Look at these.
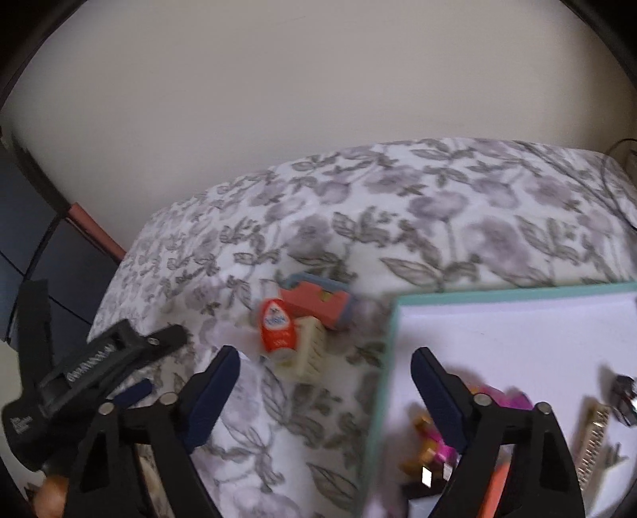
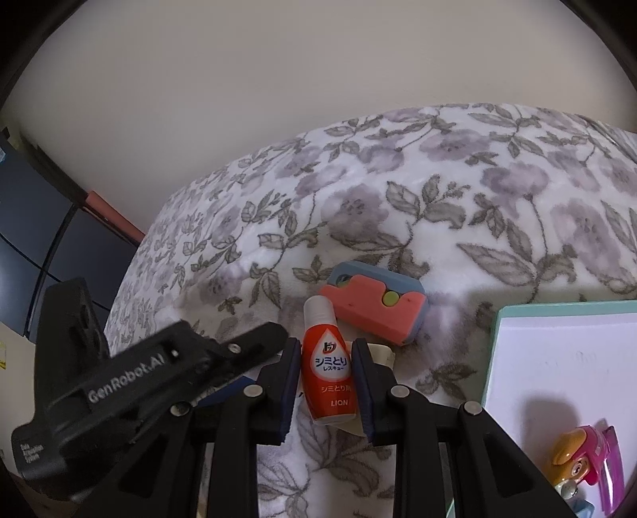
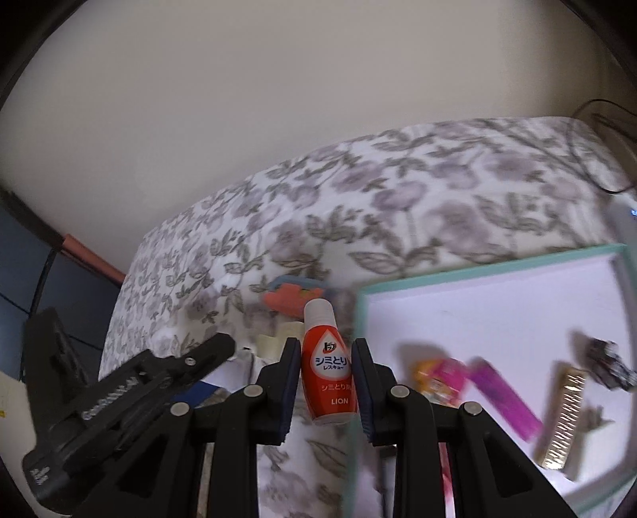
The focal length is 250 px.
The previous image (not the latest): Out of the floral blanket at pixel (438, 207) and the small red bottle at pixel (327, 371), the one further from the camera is the floral blanket.
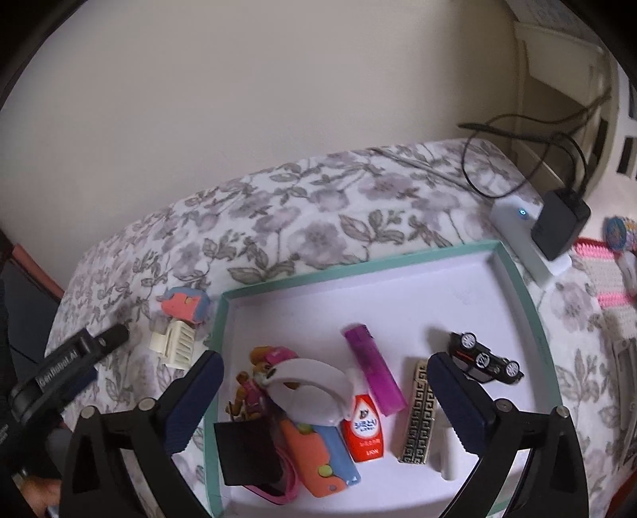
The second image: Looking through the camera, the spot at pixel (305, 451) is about 13.9 cm away.
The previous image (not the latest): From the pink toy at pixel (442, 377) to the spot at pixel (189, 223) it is 59.4 cm.
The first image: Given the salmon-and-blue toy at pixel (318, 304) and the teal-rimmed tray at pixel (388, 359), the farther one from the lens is the salmon-and-blue toy.
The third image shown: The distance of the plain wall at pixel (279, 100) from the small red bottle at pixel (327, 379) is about 42.2 cm.
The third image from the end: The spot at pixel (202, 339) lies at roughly 8.3 cm from the camera.
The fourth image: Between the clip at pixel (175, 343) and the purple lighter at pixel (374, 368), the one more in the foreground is the purple lighter.
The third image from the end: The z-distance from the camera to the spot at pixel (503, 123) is 17.6 cm.
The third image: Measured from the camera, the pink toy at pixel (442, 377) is 13.9 cm away.
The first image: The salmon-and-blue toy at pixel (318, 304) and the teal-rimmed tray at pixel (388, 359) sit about 7.9 cm from each other.
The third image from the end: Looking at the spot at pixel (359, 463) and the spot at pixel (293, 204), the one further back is the spot at pixel (293, 204).
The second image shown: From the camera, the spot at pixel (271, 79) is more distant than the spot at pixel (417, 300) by 15.7 cm.
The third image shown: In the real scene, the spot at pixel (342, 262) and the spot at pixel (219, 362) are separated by 16.8 cm, point to point.
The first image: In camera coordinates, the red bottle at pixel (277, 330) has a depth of 18.6 cm.
